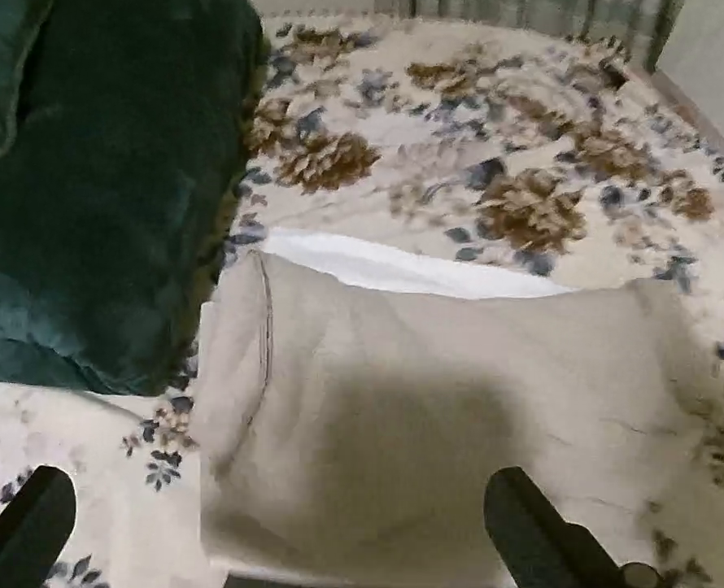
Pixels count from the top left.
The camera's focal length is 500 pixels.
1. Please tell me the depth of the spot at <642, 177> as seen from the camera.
679 mm
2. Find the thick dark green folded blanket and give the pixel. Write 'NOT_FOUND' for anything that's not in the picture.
<28, 178>
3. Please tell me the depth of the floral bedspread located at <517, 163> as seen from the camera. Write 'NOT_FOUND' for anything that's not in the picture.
666 mm
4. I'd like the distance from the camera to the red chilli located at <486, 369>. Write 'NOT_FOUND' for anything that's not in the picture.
NOT_FOUND
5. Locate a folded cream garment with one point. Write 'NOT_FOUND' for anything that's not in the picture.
<403, 389>
